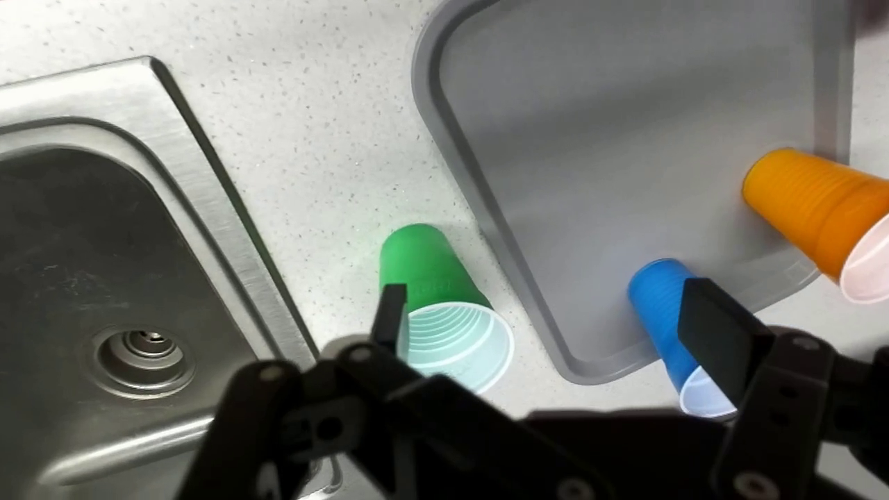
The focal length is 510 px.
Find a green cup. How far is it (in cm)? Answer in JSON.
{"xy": [458, 344], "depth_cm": 36.9}
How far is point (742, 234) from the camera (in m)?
0.47
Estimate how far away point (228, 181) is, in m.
0.35
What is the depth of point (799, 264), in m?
0.51
